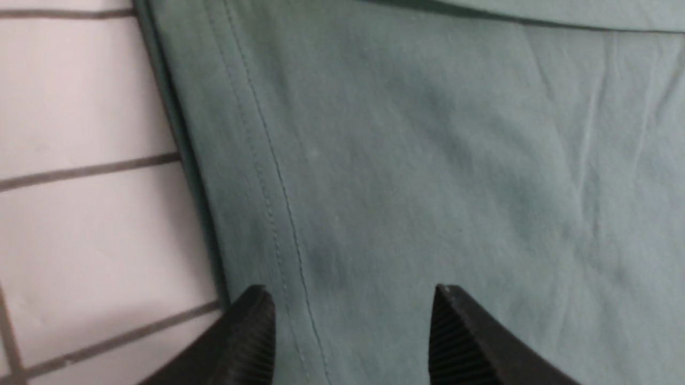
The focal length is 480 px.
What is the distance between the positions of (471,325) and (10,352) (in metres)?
0.099

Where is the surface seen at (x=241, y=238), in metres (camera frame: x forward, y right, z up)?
(0.132, -0.028, -0.011)

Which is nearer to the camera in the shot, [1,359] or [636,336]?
[1,359]

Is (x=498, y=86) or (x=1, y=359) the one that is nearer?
(x=1, y=359)

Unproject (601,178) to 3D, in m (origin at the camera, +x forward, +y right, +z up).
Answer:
(0.200, 0.106, 0.008)

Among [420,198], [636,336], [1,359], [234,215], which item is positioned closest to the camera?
[1,359]

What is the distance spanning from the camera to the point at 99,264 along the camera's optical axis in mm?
117

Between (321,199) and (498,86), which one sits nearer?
(321,199)

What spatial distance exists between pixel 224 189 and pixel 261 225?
0.014 metres

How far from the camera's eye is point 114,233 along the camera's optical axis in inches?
4.70

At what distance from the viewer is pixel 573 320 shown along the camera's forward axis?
17.7cm

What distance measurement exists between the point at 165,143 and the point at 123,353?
0.053m

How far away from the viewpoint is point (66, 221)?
11.5 cm

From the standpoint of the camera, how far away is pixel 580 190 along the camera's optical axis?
7.59 inches

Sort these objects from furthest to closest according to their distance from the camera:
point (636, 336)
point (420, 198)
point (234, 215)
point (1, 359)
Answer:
point (636, 336), point (420, 198), point (234, 215), point (1, 359)

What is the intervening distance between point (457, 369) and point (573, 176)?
125 mm

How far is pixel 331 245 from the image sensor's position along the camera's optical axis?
143mm

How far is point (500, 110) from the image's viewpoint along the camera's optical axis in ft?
0.589

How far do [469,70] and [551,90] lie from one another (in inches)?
1.66

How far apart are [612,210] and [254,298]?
0.161 metres

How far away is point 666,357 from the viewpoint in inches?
7.68

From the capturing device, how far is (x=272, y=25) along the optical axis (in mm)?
149

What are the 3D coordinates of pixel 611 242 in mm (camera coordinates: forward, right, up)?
(195, 107, -18)
